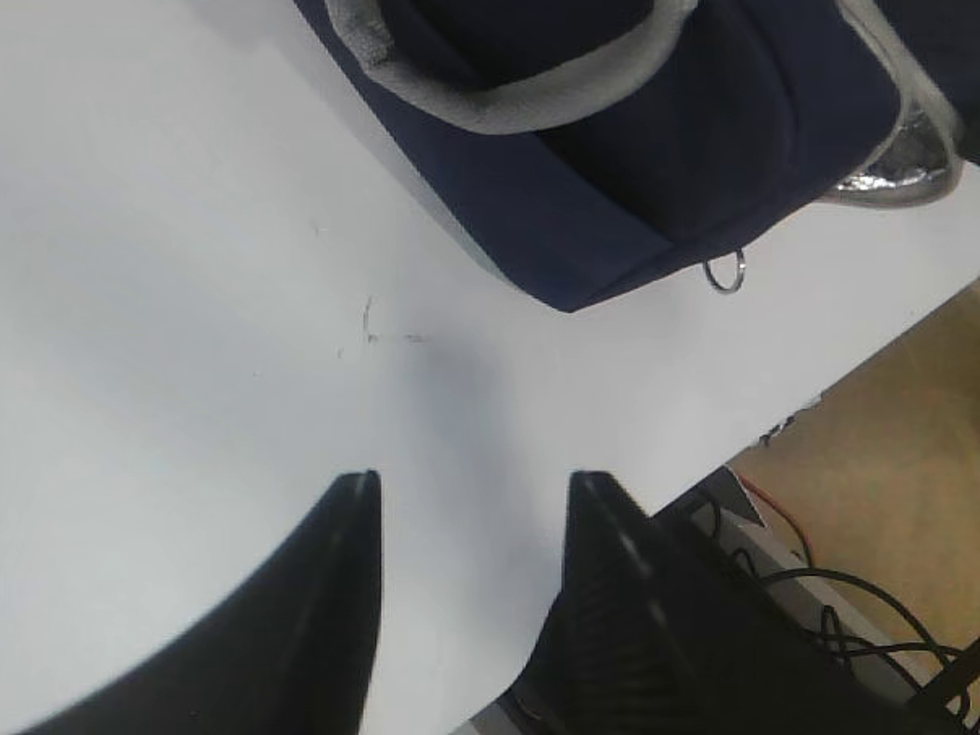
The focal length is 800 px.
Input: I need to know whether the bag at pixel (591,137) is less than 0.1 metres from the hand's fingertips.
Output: No
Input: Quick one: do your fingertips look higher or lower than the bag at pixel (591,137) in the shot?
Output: Lower
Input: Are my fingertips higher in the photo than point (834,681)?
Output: Yes
